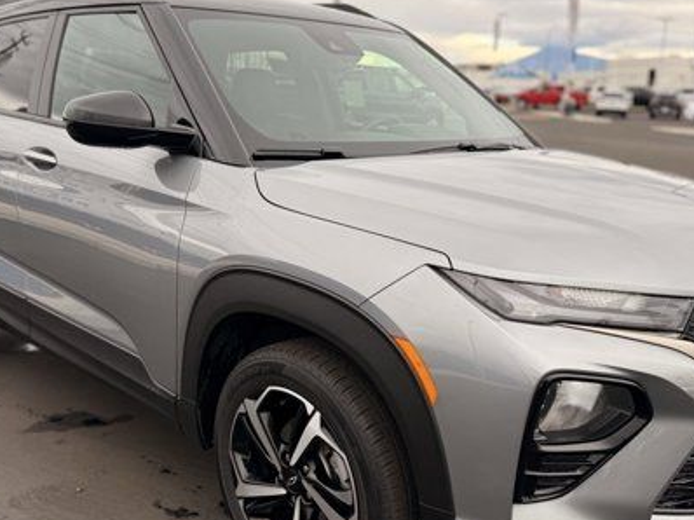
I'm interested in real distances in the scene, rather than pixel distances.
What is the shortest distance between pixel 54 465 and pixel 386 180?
74.7 inches

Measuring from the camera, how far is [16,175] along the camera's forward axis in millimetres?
3510

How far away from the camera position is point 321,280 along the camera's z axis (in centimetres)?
221

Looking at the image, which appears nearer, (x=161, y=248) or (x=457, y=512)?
(x=457, y=512)

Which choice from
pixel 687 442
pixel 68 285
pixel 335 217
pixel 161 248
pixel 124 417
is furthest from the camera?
pixel 124 417

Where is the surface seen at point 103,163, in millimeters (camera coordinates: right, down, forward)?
(-841, -333, 2993)

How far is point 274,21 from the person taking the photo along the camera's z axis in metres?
3.35

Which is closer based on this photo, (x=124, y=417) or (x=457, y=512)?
(x=457, y=512)

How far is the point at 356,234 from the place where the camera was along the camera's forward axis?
7.24ft

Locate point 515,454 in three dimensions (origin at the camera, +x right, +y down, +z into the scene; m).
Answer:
(0.38, 0.44, 1.92)

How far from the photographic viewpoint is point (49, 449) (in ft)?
11.6

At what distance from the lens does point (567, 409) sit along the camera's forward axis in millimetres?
1917

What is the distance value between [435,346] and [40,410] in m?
2.59

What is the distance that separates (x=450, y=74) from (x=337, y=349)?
2.02 meters

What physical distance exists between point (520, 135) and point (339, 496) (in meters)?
1.89

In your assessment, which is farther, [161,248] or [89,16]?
[89,16]

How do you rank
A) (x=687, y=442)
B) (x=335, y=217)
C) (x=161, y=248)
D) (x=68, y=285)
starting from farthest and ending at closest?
(x=68, y=285) > (x=161, y=248) > (x=335, y=217) > (x=687, y=442)

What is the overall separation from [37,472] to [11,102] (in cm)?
159

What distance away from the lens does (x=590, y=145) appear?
2182 centimetres

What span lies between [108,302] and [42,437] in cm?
99

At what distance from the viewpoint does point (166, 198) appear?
2722 mm

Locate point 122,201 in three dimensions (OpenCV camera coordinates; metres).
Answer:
(-0.75, -0.19, 2.89)

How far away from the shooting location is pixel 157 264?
9.03 ft
